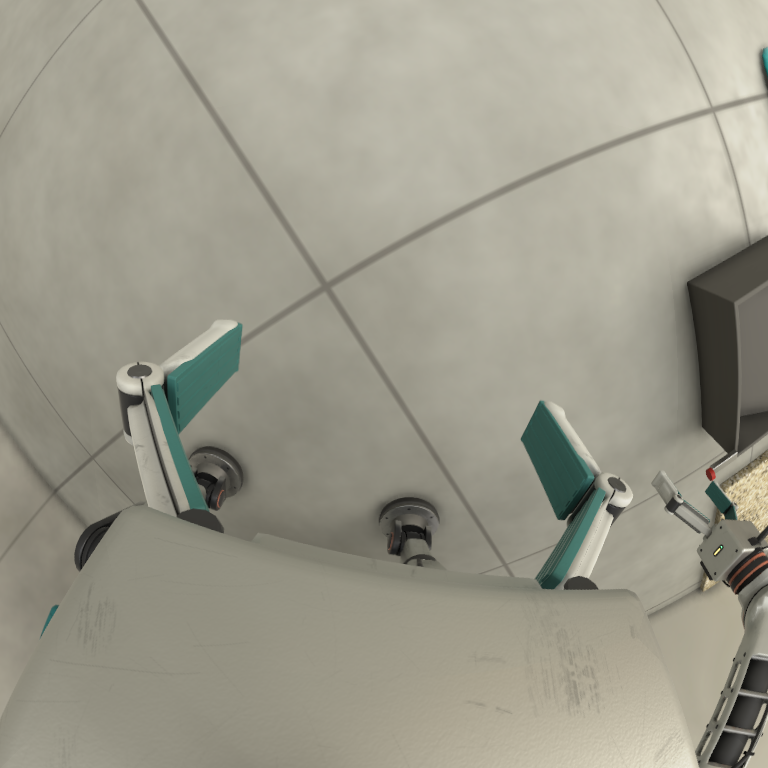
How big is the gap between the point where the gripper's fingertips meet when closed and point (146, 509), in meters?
0.133

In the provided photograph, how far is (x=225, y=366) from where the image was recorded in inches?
5.95

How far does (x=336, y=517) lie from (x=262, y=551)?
0.585 meters

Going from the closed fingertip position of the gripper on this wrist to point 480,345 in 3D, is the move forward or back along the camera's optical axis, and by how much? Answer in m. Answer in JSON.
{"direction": "forward", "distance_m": 0.276}

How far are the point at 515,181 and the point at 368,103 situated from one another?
0.601 feet

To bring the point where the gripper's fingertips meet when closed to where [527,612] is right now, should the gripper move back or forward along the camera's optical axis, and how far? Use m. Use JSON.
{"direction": "back", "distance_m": 0.125}

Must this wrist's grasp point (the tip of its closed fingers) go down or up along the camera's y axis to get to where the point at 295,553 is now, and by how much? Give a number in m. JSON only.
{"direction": "down", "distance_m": 0.027}

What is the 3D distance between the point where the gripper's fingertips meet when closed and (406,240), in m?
0.275

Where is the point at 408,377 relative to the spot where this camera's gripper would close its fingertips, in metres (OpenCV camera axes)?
(0.028, -0.008, 0.300)

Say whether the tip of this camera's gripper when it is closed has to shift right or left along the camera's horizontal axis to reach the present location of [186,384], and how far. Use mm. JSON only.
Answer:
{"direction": "left", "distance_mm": 72}

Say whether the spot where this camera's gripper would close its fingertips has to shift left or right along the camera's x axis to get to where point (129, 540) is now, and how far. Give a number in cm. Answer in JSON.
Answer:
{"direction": "left", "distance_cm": 3.9}

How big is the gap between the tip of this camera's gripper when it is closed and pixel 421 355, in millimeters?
291

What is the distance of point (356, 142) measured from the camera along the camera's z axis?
0.346 meters

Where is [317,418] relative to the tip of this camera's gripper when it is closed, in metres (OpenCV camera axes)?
(-0.094, 0.047, 0.334)

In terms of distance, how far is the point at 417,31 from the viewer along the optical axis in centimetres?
28.0

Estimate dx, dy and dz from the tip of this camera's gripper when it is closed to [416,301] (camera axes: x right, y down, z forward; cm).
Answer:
(3.5, -9.6, 25.5)

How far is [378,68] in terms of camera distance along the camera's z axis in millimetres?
304

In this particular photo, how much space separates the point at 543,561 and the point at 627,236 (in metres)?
0.603

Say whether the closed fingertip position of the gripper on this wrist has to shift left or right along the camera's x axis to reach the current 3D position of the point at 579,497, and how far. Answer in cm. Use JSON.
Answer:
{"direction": "right", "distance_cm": 7.2}

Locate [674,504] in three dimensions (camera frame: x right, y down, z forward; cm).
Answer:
(38.1, 15.8, 36.9)
